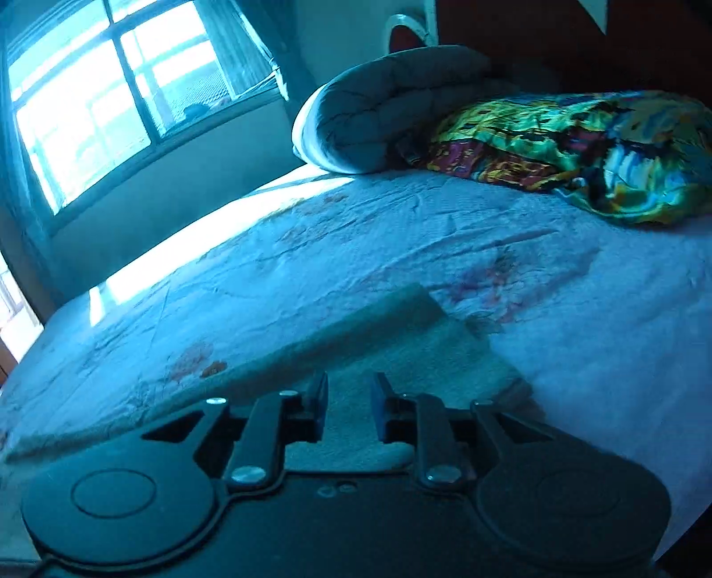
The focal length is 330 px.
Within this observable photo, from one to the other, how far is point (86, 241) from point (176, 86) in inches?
45.55

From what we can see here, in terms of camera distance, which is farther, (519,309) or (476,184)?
(476,184)

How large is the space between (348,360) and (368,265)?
0.14m

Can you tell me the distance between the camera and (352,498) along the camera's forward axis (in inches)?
2.05

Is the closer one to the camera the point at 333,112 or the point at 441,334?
the point at 441,334

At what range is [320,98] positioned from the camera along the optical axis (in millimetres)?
627

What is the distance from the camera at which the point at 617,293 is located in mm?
180

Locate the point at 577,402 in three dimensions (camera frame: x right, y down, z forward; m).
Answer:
(0.119, 0.051, 0.137)

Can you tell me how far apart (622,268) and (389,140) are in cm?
56.5

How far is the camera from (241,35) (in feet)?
5.15

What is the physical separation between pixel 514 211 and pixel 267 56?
5.375ft

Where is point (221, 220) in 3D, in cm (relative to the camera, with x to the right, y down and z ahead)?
(-37.2, -24.5, 90.0)

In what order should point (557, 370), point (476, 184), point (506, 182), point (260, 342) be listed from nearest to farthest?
point (557, 370), point (260, 342), point (506, 182), point (476, 184)

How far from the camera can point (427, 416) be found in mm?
82

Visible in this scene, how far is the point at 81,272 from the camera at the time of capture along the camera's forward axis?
139.7cm

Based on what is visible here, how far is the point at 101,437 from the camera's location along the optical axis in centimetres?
25.0

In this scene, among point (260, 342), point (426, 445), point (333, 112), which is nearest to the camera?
point (426, 445)

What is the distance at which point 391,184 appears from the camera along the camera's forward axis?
555 mm

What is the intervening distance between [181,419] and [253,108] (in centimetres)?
181.9

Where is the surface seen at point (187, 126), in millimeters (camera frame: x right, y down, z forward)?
(-849, -931, 1415)

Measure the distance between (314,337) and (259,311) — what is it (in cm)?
11.3

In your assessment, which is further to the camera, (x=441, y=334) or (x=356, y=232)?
(x=356, y=232)

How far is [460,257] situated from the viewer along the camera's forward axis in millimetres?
289
